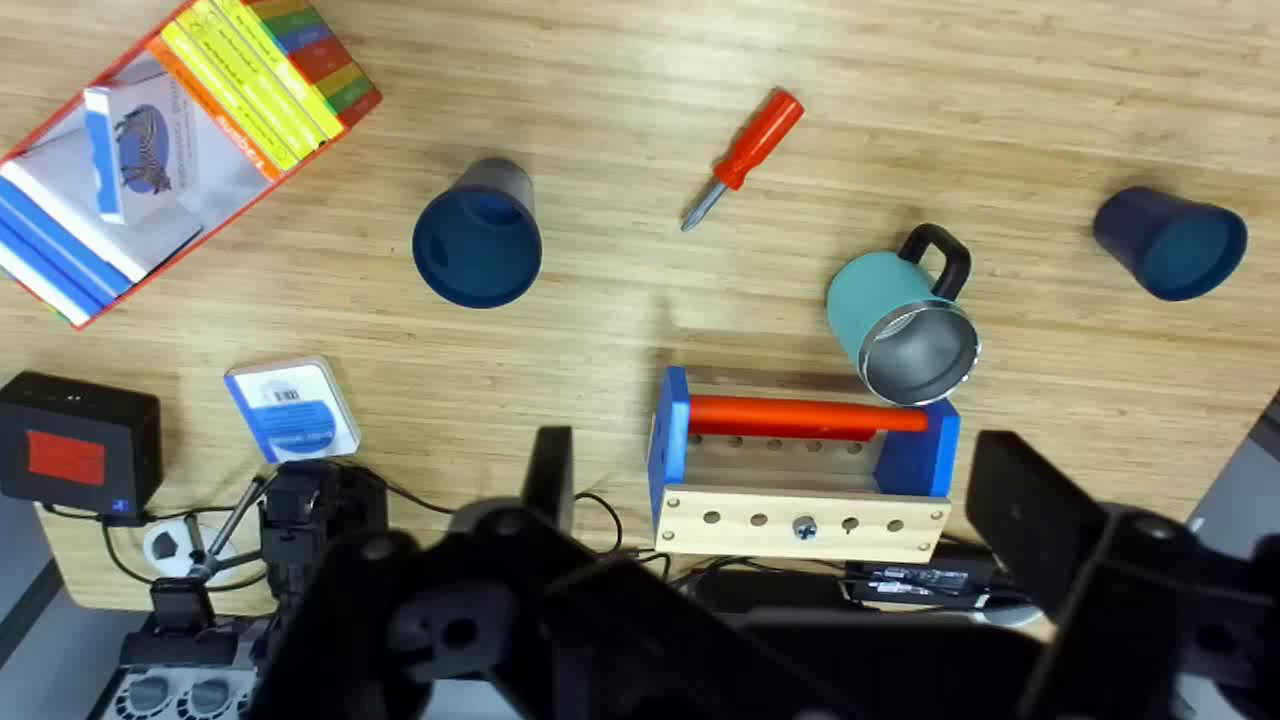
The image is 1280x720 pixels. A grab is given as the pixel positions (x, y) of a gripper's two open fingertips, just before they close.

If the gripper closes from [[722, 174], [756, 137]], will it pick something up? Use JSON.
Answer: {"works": false, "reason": "too_narrow"}

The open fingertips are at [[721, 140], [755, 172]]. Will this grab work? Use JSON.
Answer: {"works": true}

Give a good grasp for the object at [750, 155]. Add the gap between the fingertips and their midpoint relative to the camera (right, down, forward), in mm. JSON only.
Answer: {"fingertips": [[712, 148], [753, 180]], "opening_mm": 45, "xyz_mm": [76, -162, 596]}

